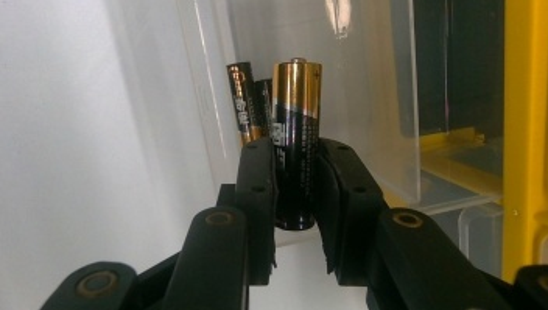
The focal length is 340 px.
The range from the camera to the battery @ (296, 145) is 9.7 centimeters.
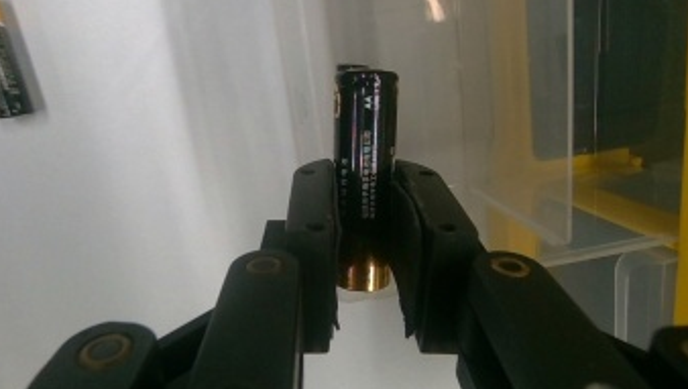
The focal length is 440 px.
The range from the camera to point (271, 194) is 22.3 centimeters.
